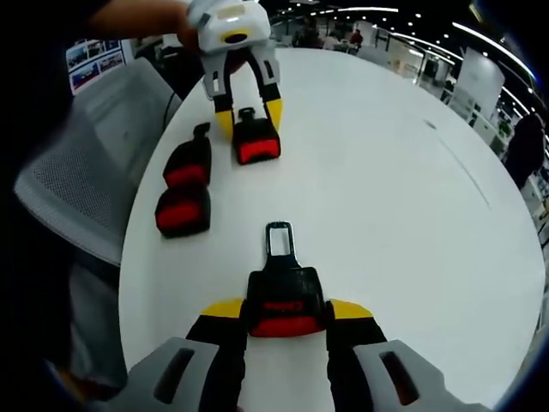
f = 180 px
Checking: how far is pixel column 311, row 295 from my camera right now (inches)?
4.2in.
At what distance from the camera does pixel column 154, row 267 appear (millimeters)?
140mm.
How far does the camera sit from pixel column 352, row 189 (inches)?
Somewhere near 7.4in.
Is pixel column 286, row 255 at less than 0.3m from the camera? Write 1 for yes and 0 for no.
1
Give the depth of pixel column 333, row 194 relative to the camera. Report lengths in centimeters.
The camera is 18.4cm from pixel column 333, row 194.
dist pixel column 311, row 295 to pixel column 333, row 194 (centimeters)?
About 11.2cm.
